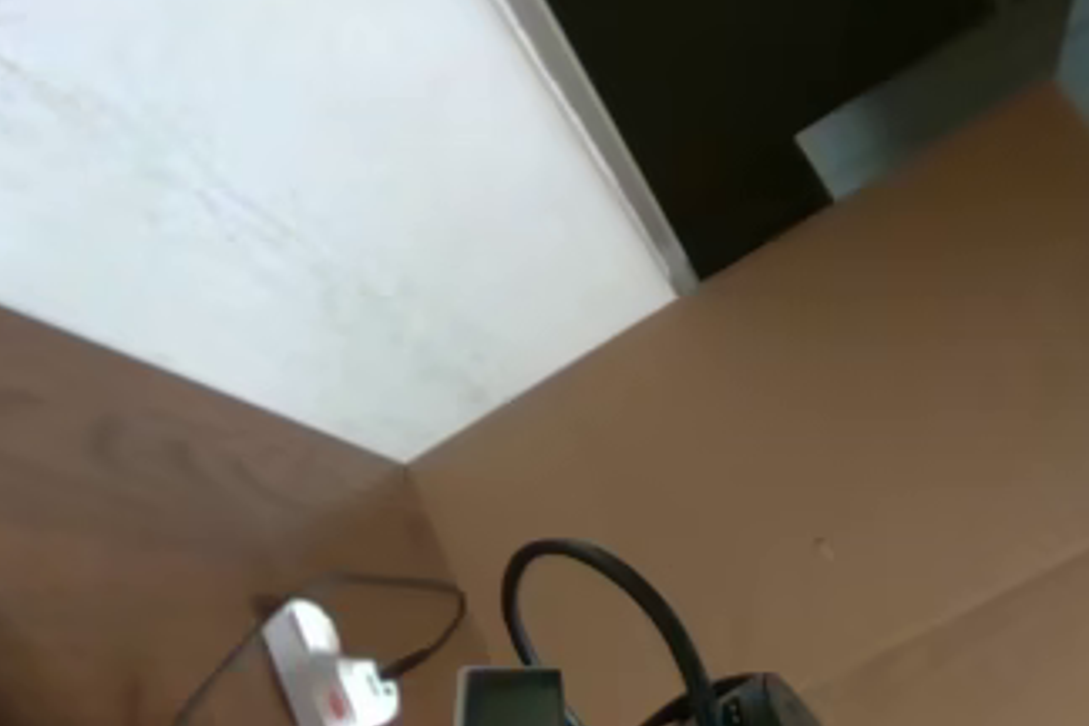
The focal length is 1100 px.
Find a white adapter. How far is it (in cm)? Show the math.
Position in the image: (344, 700)
Edge pixels: (296, 722), (392, 682)
Size in the image = sqrt((392 - 296)^2 + (722 - 682)^2) = 104 px
True size ≈ 7.1 cm
Depth = focal length * true size / size in the image = 1100 * 7.1 / 104 = 75.1 cm
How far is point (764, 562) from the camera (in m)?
1.085
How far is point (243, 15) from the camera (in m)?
0.575
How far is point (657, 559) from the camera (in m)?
1.125
